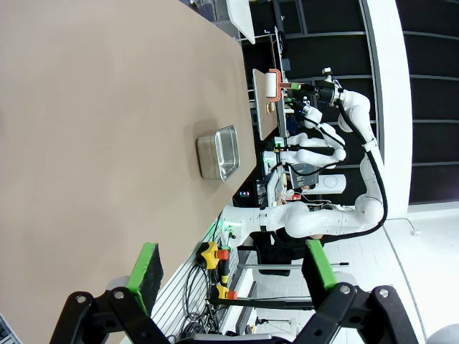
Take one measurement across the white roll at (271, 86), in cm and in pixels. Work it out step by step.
Real size ≈ 10.3 cm
Edge pixels: (271, 72), (271, 97)
Size in the image = 97 - 72 = 25 px
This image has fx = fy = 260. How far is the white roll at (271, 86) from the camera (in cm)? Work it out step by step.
Depth = focal length · real size / size in the image = 260 · 10.3 / 25 = 107.1 cm
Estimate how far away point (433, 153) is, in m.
3.628
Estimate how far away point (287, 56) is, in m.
4.276
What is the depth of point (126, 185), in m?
0.374
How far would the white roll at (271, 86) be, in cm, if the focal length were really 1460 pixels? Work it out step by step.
Depth = focal length · real size / size in the image = 1460 · 10.3 / 25 = 601.5 cm
